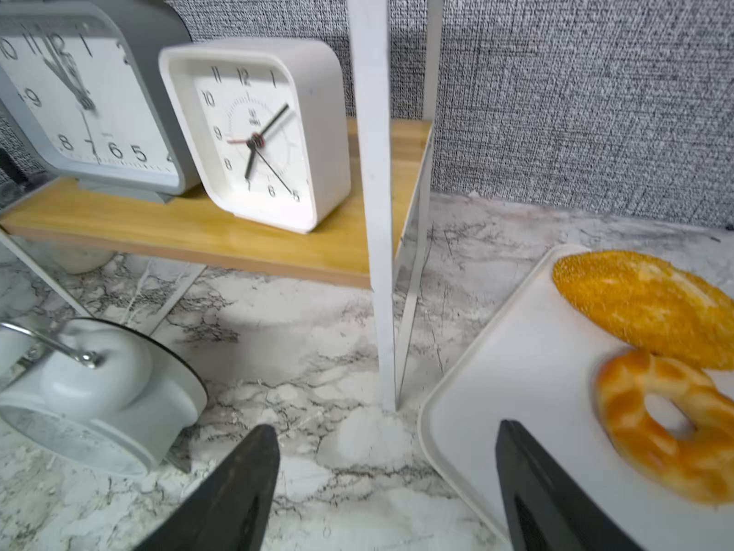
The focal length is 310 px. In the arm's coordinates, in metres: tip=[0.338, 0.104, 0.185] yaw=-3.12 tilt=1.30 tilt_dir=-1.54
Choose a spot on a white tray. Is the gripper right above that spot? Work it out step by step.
White tray: at (521, 373)
Spot straight below the gripper: (399, 547)
Offset right in the picture ≈ 0.118 m
Offset up in the picture ≈ 0.116 m
Picture right, in the arm's axes = (cos(yaw), sin(yaw)) = (cos(-3.12), sin(-3.12)) = (-1.000, -0.022)
Picture up, in the arm's axes = (-sin(yaw), cos(yaw)) = (0.022, -1.000)
Move = offset right · picture right + offset up · picture up = 0.118 · (-1.000, -0.022) + 0.116 · (0.022, -1.000) = (-0.115, -0.119) m
New position = tip + move = (0.338, 0.104) + (-0.115, -0.119) = (0.223, -0.015) m
Distance to move = √((-0.115)² + (-0.119)²) = 0.165 m
Lined up (within 0.02 m)? 0.165 ≥ 0.02, so no
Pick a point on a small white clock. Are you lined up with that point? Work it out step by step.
Small white clock: at (255, 92)
Spot straight below the gripper: (399, 547)
Offset right in the picture ≈ -0.062 m
Offset up in the picture ≈ 0.124 m
Picture right, in the arm's axes = (cos(yaw), sin(yaw)) = (cos(-3.12), sin(-3.12)) = (-1.000, -0.022)
Picture up, in the arm's axes = (-sin(yaw), cos(yaw)) = (0.022, -1.000)
Move = offset right · picture right + offset up · picture up = -0.062 · (-1.000, -0.022) + 0.124 · (0.022, -1.000) = (0.065, -0.123) m
New position = tip + move = (0.338, 0.104) + (0.065, -0.123) = (0.403, -0.019) m
Distance to move = √(0.065² + (-0.123)²) = 0.139 m
Lined up (within 0.02 m)? 0.139 ≥ 0.02, so no
